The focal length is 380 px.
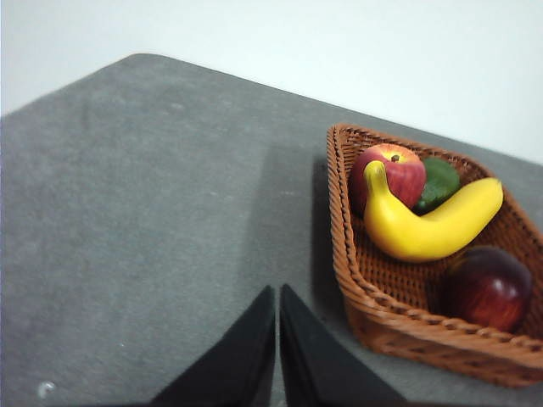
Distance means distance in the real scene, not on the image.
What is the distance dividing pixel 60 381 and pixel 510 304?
267 mm

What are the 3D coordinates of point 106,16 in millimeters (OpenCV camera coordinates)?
(-291, -319, 658)

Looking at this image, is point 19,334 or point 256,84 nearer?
point 19,334

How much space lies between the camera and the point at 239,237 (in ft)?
1.06

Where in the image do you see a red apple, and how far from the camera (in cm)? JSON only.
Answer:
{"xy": [399, 174], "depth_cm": 34.1}

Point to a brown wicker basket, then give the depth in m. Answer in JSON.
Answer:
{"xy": [407, 326], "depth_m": 0.210}

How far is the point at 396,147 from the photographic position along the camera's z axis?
0.37m

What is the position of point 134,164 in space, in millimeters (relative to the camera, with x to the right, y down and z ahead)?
(-138, -38, 372)

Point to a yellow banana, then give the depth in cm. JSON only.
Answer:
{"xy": [428, 224], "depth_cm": 31.6}

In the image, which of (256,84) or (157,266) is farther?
(256,84)

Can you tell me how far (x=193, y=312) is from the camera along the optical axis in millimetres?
248

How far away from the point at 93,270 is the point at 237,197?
152 millimetres

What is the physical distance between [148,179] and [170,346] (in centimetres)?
17.8

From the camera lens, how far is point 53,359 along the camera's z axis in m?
0.20

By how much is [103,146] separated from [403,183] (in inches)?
11.37

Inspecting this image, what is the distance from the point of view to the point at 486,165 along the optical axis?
2.128ft

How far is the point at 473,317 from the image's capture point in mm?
260

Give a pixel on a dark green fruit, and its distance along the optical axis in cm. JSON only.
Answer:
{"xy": [442, 182], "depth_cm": 38.6}

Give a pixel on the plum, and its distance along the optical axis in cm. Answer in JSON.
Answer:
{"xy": [489, 288], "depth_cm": 25.6}

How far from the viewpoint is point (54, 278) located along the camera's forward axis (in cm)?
24.1

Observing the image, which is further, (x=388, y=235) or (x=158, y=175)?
(x=158, y=175)

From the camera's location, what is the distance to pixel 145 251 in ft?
0.92
